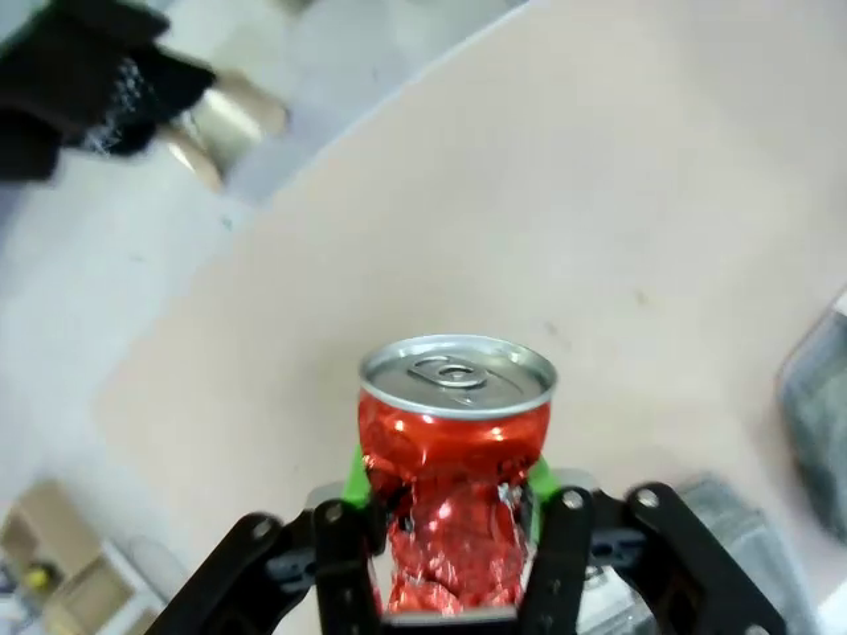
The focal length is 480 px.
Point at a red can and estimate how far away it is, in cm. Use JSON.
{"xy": [454, 406], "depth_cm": 11.2}
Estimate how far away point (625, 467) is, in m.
0.284
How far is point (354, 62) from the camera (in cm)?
104.8
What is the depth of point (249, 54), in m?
1.060
